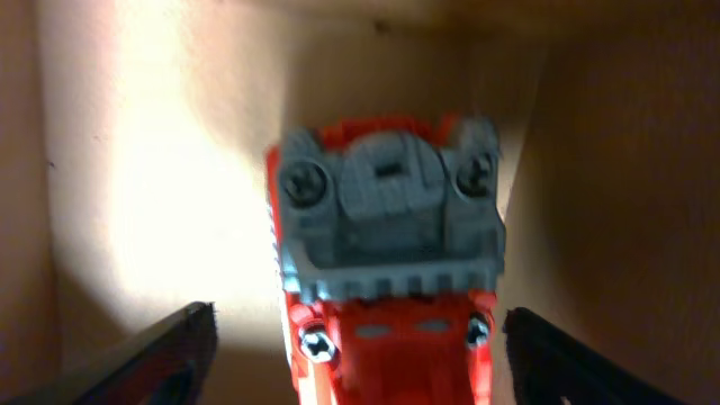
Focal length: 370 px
depth reading for the point at (x=694, y=24) (centimeters):
7.8
depth reading for the point at (x=36, y=26) (centimeters):
12.3
depth reading for the point at (x=551, y=69) (centimeters):
13.0
depth reading for the point at (x=547, y=210) (centimeters):
12.2
depth reading for the point at (x=297, y=307) (centimeters):
8.9
